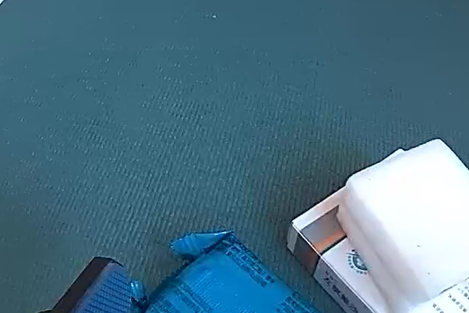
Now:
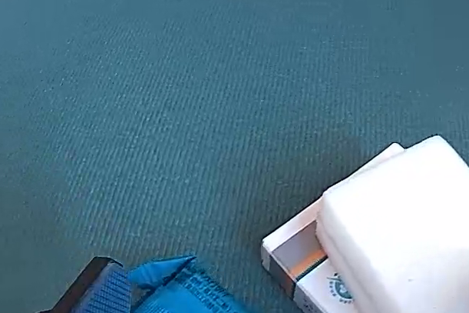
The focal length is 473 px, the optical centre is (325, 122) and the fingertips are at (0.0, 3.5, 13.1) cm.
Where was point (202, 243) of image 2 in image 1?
[231, 224]
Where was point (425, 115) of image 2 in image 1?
[423, 130]
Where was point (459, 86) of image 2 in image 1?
[451, 108]
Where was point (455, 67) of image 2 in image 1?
[450, 92]
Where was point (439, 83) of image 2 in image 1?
[434, 105]
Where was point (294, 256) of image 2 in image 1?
[317, 235]
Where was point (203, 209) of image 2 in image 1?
[232, 196]
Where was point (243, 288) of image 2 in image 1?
[271, 260]
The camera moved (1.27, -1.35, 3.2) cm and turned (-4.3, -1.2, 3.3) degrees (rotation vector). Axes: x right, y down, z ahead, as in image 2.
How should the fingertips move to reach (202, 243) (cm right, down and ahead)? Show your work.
In image 1: (231, 224)
Lens distortion: small
Without the rotation = (231, 224) rotated by (4.3, 1.2, -3.3) degrees = (247, 192)
Shift in y = 192 - 243 = -51 px
Pixels from centre = 192 - 122 = 70 px
Depth = (focal length * move down - pixels from centre * move ahead) / shift = (473 * (-1.35) - 70 * 3.2) / (-51) = (-638.55 - 224) / (-51) = -862.55 / (-51) = 16.9 cm
Right of the camera ≈ -4.6 cm
Down from the camera ≈ 4.5 cm
Offset = (right, down, depth) - fingertips = (-4.6, 4.5, 16.9) - (0.0, 3.5, 13.1) = (-4.6, 1.0, 3.8) cm
Between the fingers? no
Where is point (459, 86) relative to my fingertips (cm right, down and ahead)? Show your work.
In image 1: (451, 108)
Lens distortion: small
Without the rotation = (451, 108) rotated by (4.3, 1.2, -3.3) degrees = (460, 65)
Shift in y = 65 - 86 = -21 px
Pixels from centre = 65 - 122 = -57 px
Depth = (focal length * move down - pixels from centre * move ahead) / shift = (473 * (-1.35) - (-57) * 3.2) / (-21) = (-638.55 - (-182.4)) / (-21) = -456.15 / (-21) = 21.7 cm
Right of the camera = (x - centre x) * depth / focal length = (459 - 325) * 21.7 / 473 = 6.1 cm
Down from the camera = (y - centre y) * depth / focal length = (86 - 122) * 21.7 / 473 = -1.7 cm
Offset = (right, down, depth) - fingertips = (6.1, -1.7, 21.7) - (0.0, 3.5, 13.1) = (6.1, -5.2, 8.6) cm
Between the fingers? no
